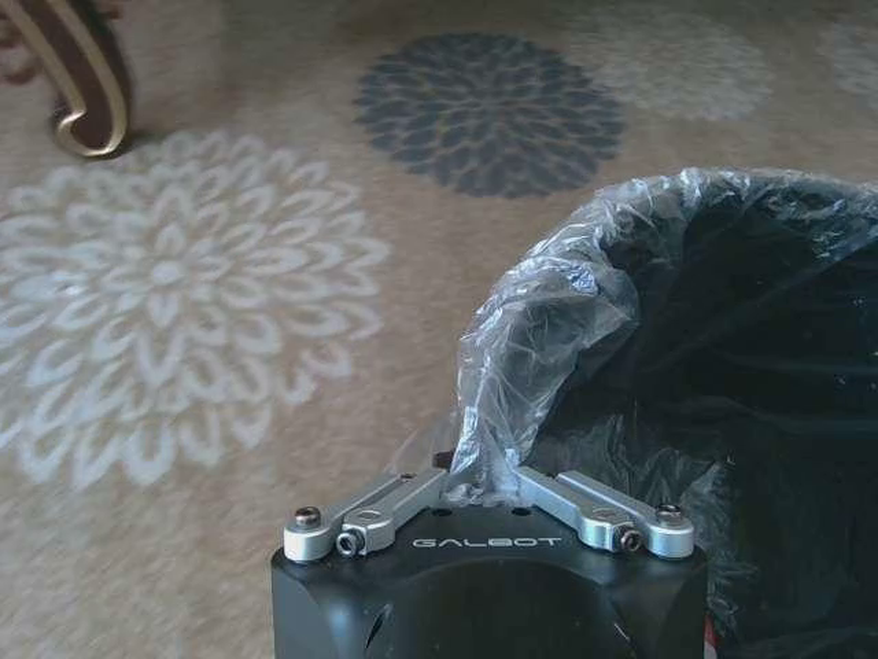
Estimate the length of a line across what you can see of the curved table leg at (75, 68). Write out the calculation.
True size ≈ 7.8 cm
Edges: (49, 81), (118, 50)
Apparent size = √((118 − 49)² + (81 − 50)²) = 76 px
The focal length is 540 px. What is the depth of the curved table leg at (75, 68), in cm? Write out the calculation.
Depth = focal length × true size ÷ apparent size = 540 × 7.8 ÷ 76 = 55.4 cm
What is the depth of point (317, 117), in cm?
70.8
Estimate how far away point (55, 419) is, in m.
0.46
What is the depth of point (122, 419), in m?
0.47
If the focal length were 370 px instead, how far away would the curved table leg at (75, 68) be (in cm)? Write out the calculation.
Depth = focal length × true size ÷ apparent size = 370 × 7.8 ÷ 76 = 38.0 cm
